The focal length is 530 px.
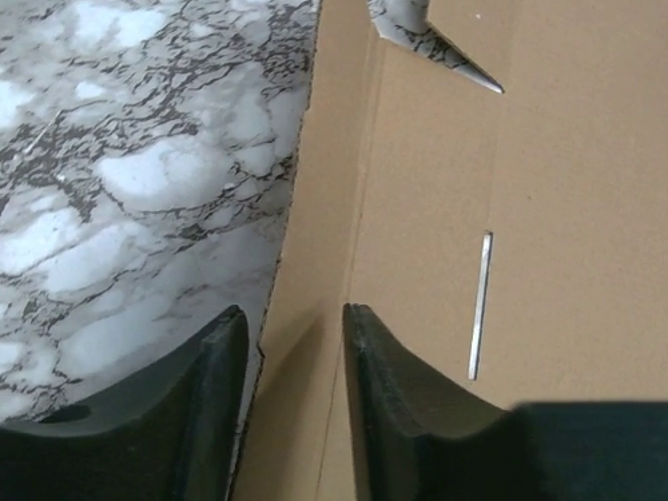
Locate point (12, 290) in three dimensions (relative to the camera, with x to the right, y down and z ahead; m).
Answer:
(-0.088, 0.011, 0.140)

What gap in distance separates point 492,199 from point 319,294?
0.098 meters

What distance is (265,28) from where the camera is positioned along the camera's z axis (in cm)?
18.0

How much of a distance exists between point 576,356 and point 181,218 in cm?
17.9

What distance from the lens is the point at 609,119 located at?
0.838ft

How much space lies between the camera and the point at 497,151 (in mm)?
221

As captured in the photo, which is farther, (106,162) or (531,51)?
(531,51)

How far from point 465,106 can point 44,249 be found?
164 mm

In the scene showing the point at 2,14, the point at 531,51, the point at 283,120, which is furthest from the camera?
the point at 531,51

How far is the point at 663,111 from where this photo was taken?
275 mm

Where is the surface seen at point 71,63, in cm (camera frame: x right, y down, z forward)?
(-7.8, -5.5, 15.1)

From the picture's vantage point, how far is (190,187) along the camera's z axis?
0.164 meters

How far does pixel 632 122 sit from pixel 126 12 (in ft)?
0.779

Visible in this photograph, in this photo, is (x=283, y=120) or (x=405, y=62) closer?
(x=283, y=120)

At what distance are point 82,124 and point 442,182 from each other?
0.130 m

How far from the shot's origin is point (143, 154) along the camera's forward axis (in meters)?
0.158

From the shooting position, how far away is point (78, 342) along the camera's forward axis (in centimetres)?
14.6

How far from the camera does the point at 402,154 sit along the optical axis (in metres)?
0.200

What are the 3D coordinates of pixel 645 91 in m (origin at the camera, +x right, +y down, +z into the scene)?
(0.159, -0.081, 0.270)

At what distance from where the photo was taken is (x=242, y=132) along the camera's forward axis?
0.173 metres

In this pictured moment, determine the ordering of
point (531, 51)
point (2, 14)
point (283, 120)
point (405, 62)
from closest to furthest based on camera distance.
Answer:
point (2, 14) < point (283, 120) < point (405, 62) < point (531, 51)
